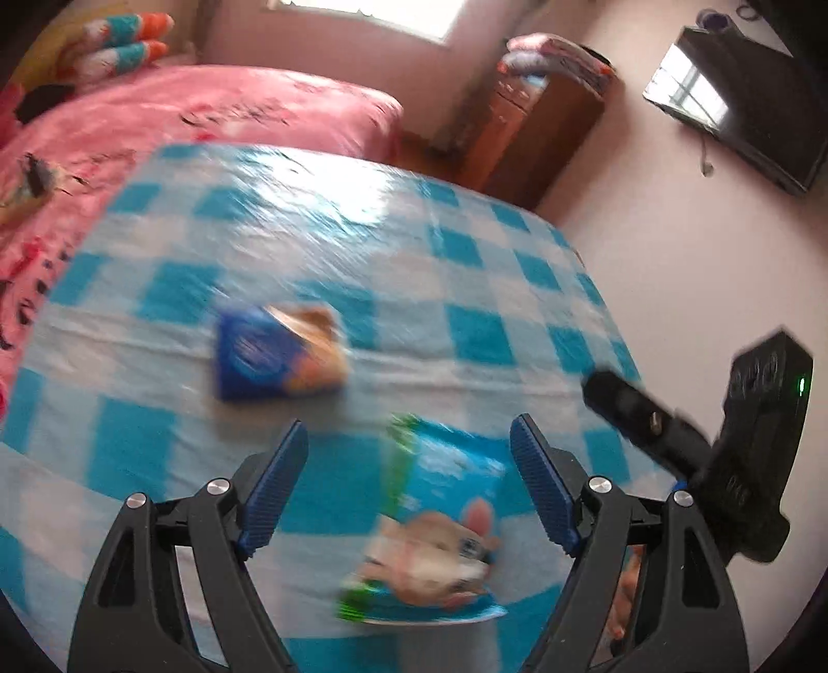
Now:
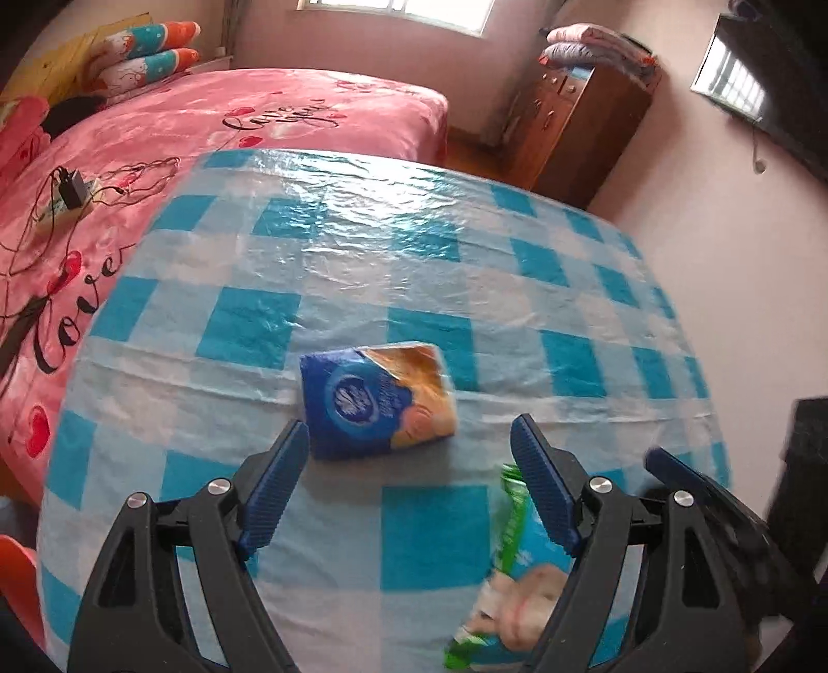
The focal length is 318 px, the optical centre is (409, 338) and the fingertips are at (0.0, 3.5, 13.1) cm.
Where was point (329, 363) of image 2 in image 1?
[239, 319]
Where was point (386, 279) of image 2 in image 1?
[304, 258]
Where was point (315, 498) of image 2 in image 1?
[221, 438]
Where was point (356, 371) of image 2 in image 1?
[261, 326]
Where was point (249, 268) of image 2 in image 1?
[184, 246]
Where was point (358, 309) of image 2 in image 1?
[275, 281]
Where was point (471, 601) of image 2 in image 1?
[361, 547]
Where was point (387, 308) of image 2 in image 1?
[301, 281]
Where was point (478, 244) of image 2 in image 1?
[397, 230]
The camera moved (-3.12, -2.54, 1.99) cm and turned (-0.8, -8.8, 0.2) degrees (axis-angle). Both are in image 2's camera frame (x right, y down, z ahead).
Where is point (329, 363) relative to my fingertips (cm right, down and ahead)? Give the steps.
In image 1: (239, 319)
Lens distortion: noticeable, but triangulation still works here
Corrected for the turn = (239, 319) rotated by (0.8, 8.8, -0.2) degrees = (297, 316)
Disparity in y = 316 − 363 = -47 px
Pixels from centre = 316 − 338 = -22 px
Depth = (focal length × move down − pixels from centre × move ahead) ÷ disparity = (318 × (-2.54) − (-22) × 1.99) ÷ (-47) = (-807.72 − (-43.78)) ÷ (-47) = -763.94 ÷ (-47) = 16.3 cm
Right of the camera = (x − centre x) × depth ÷ focal length = (329 − 409) × 16.3 ÷ 318 = -4.1 cm
Down from the camera = (y − centre y) × depth ÷ focal length = (363 − 338) × 16.3 ÷ 318 = 1.3 cm
From the fingertips = (right, down, depth) − fingertips = (-4.1, 1.3, 16.3) − (0.0, 3.5, 13.1) = (-4.1, -2.2, 3.2) cm
Between the fingers? no
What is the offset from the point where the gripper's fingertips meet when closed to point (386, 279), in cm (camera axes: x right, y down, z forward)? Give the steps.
In image 1: (304, 258)
Lens distortion: too large to triangulate
Depth by eye ≈ 21.9 cm
Right of the camera = (x − centre x) × depth ÷ focal length = (386 − 409) × 21.9 ÷ 318 = -1.6 cm
Down from the camera = (y − centre y) × depth ÷ focal length = (279 − 338) × 21.9 ÷ 318 = -4.1 cm
From the fingertips = (right, down, depth) − fingertips = (-1.6, -4.1, 21.9) − (0.0, 3.5, 13.1) = (-1.6, -7.6, 8.8) cm
Between the fingers? no
